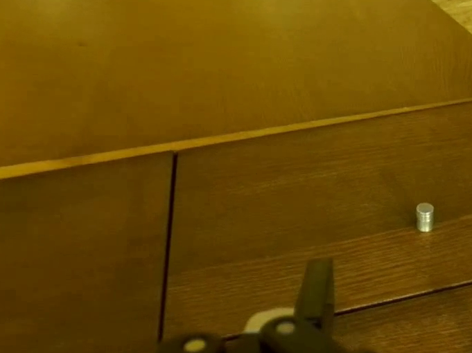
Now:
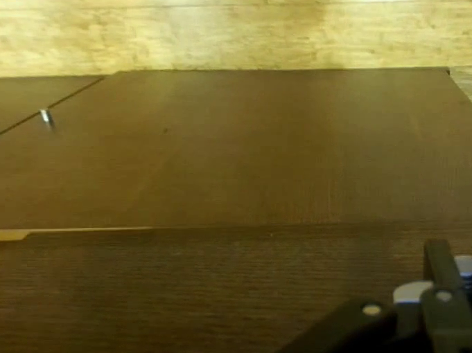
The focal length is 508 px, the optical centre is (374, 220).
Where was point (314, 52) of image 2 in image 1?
out of view
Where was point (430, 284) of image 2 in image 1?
on the gripper
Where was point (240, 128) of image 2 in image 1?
[167, 33]
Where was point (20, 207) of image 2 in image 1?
out of view
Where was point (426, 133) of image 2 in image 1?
[373, 18]
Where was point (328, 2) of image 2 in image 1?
out of view
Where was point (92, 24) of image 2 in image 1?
out of view
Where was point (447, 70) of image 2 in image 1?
out of view
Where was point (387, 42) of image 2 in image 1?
out of view
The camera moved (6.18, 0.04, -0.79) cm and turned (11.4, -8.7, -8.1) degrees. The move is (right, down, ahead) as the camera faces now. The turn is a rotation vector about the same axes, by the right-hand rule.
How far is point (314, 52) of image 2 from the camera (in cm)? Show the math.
Same point in image 1: out of view, so can't triangulate
Depth by eye ≈ 114.1 cm
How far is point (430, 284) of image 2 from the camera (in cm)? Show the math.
Same point in image 1: it moves with the camera, so can't triangulate
Depth by eye ≈ 14.4 cm
